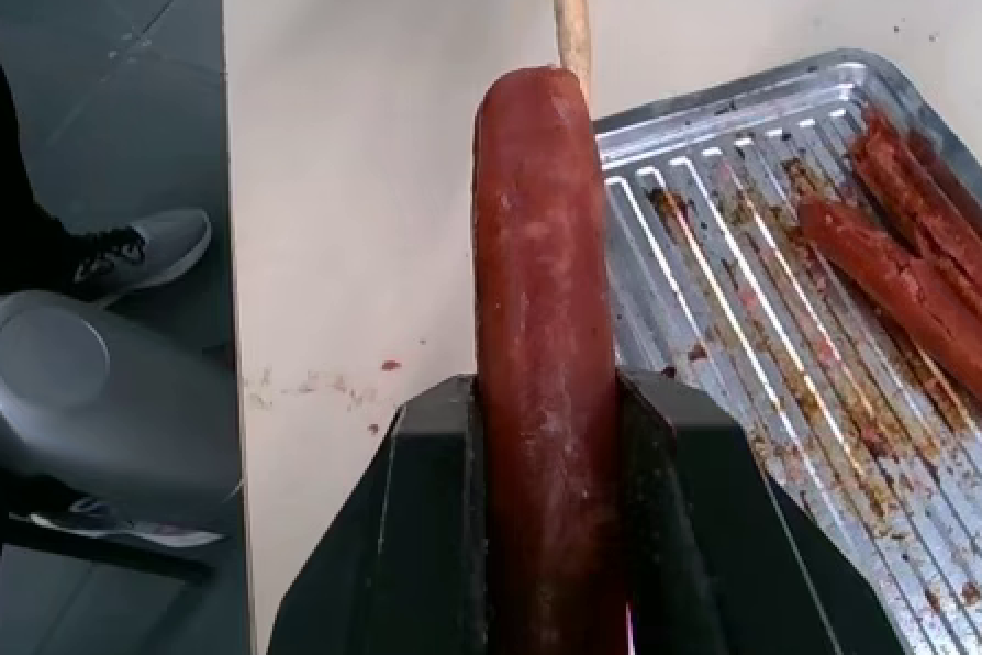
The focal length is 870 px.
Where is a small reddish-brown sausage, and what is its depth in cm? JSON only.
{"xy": [897, 179], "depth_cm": 27.8}
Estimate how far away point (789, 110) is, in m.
0.309
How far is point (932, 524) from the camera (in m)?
0.239
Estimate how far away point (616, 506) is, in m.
0.085
